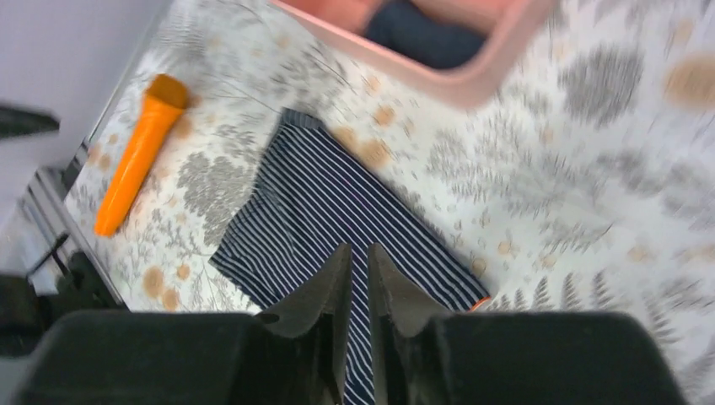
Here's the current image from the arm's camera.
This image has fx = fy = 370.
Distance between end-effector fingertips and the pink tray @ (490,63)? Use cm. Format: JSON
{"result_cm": 17.2}

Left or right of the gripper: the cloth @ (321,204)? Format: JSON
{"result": "left"}

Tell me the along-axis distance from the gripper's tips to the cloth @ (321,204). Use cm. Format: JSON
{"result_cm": 15.4}

